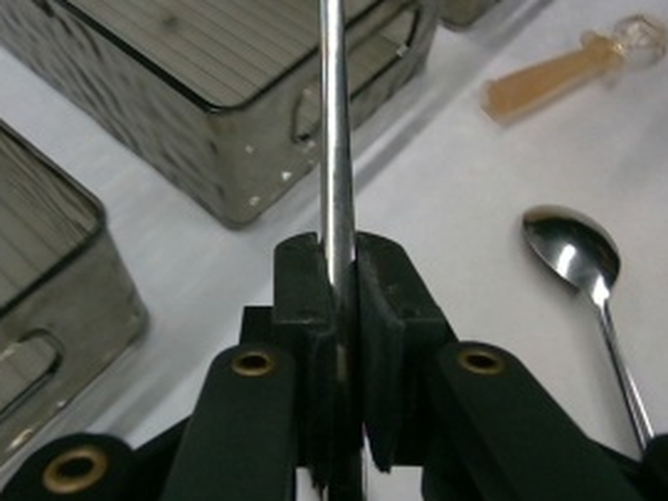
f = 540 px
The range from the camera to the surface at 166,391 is 7.8 inches.
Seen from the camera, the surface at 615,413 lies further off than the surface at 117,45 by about 1.2 inches.
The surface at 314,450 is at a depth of 3.0 inches.
